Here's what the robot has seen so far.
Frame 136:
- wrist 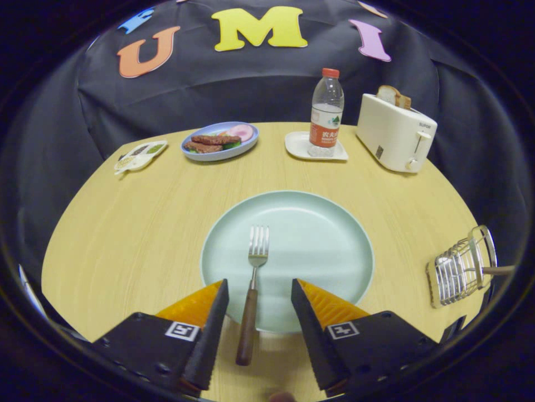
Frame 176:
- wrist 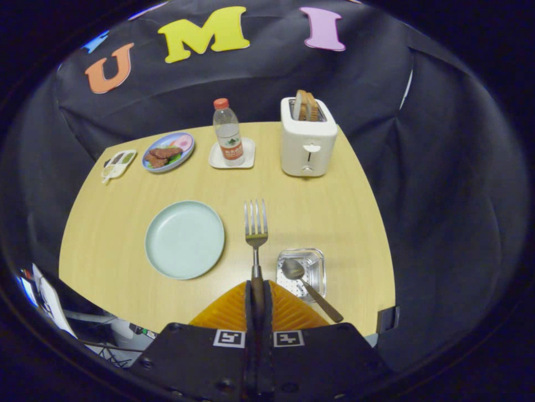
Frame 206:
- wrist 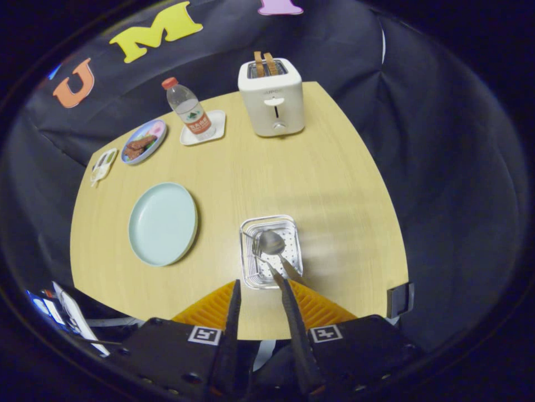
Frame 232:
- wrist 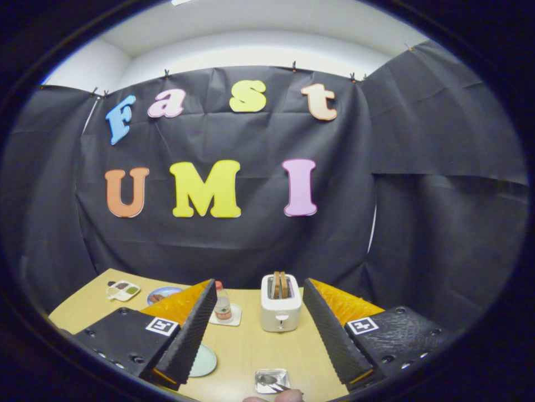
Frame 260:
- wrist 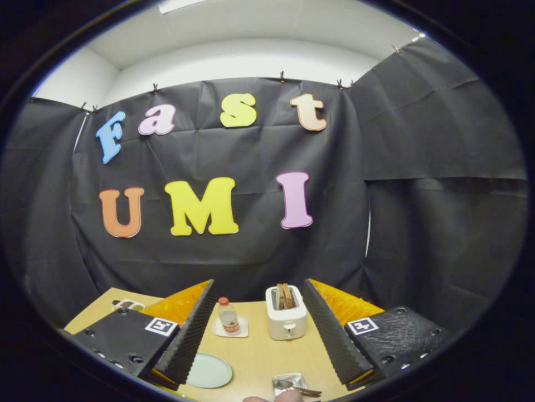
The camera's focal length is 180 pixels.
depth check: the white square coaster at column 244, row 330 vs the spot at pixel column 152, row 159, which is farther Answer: The spot at pixel column 152, row 159.
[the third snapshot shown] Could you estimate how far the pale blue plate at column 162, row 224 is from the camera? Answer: 36.0 cm.
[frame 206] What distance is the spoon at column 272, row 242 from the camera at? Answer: 27.4 cm.
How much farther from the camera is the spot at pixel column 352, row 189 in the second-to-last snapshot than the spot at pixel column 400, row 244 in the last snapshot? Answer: 20.4 cm.
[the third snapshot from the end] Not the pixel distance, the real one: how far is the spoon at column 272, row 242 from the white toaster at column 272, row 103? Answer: 29.3 cm.
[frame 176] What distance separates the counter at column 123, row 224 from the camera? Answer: 40.7 cm.
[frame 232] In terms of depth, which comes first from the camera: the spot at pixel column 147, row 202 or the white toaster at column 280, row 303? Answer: The white toaster at column 280, row 303.
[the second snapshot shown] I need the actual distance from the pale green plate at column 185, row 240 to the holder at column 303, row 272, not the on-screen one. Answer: 27.3 cm.
